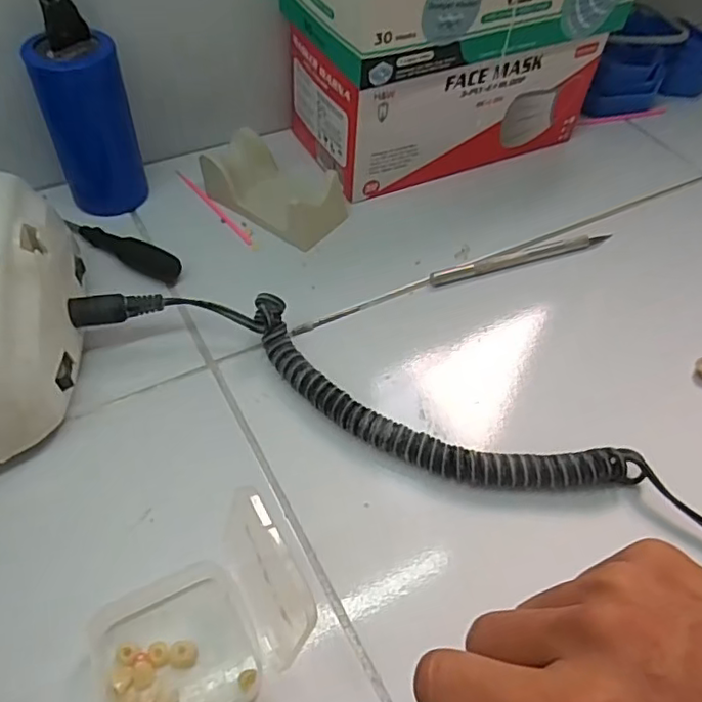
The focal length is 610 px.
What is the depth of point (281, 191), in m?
0.395
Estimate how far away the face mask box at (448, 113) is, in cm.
44.8
